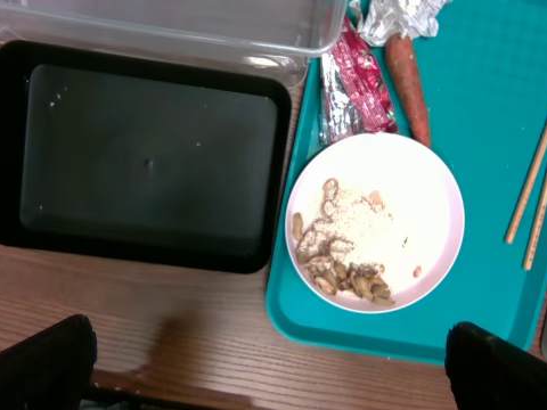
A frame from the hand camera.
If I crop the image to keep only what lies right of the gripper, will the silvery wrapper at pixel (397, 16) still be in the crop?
yes
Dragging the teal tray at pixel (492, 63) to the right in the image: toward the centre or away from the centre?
away from the centre
